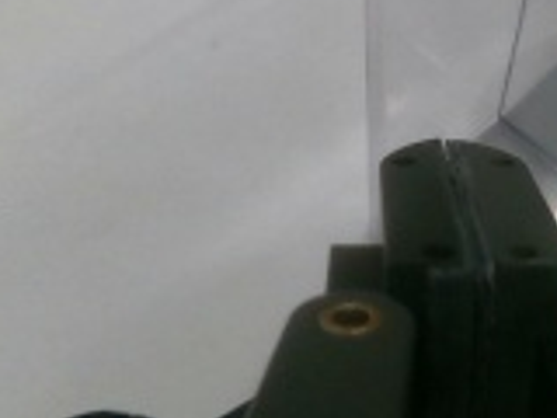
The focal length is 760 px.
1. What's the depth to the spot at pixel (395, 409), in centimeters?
About 6.7 cm
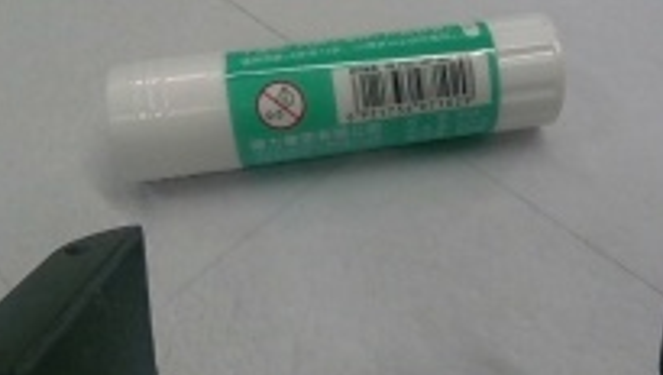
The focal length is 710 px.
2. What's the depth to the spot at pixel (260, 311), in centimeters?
About 14.1 cm
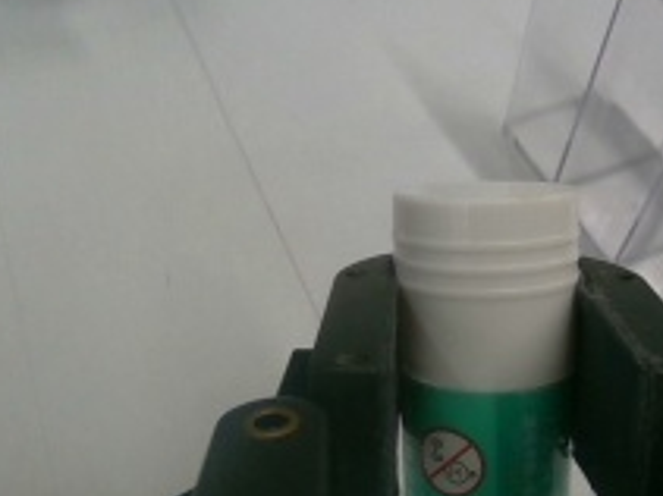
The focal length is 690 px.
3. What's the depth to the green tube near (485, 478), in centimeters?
About 8.7 cm
